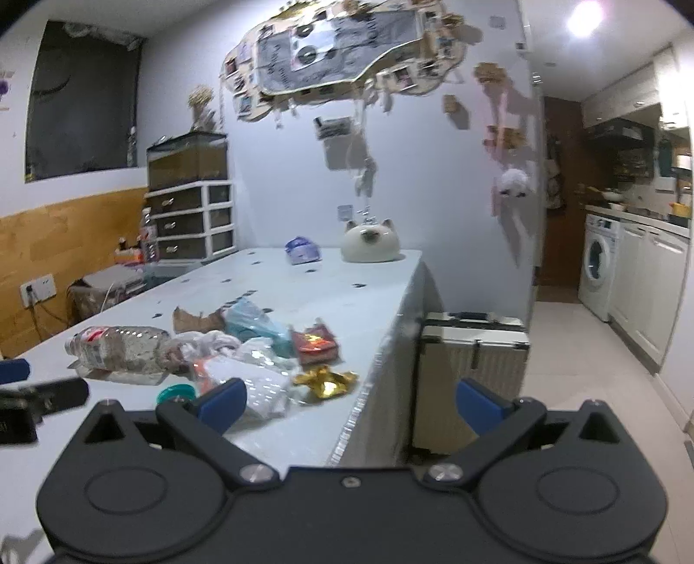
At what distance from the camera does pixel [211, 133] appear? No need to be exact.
1031 mm

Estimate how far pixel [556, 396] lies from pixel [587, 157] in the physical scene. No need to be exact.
2477 mm

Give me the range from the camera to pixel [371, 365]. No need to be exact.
412 mm

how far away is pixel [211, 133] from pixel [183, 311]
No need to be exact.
906 mm

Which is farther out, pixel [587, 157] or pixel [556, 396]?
pixel [587, 157]

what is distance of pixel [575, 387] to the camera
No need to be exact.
1412 mm

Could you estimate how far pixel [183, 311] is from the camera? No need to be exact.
470 mm

